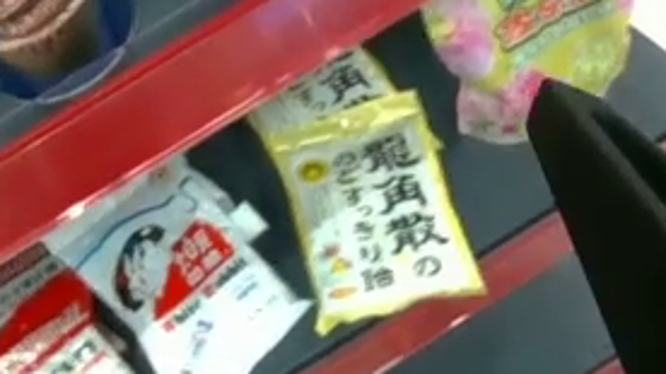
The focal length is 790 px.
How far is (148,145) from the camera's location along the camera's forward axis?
300 millimetres

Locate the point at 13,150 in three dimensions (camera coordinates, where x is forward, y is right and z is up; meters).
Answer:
(0.278, -0.117, 0.012)

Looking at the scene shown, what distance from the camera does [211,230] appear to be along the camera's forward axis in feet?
2.19

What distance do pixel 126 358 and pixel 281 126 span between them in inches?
9.74

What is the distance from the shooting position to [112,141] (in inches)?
11.49

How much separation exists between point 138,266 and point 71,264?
6.2 centimetres

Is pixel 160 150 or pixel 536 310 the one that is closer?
pixel 160 150

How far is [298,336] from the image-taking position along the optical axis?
65.7 cm

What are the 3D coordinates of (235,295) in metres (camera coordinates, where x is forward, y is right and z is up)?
(0.655, -0.081, -0.089)

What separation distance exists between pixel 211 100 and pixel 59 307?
415 mm

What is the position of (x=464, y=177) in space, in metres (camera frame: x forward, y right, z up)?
(0.717, 0.107, 0.008)

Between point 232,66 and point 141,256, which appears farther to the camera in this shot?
point 141,256

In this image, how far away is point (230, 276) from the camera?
658mm

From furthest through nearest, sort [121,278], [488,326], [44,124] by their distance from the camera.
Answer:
1. [488,326]
2. [121,278]
3. [44,124]

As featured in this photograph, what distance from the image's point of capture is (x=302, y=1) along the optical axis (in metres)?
0.30

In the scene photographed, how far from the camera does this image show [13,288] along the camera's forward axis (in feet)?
2.25

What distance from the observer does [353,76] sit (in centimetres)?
74.9

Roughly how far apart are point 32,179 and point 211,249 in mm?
381

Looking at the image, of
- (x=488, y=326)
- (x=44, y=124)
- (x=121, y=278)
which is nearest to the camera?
(x=44, y=124)

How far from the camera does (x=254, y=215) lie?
2.261ft

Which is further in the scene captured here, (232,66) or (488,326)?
(488,326)

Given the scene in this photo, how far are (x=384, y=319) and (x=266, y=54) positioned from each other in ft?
1.30

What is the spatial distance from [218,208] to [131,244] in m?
0.08
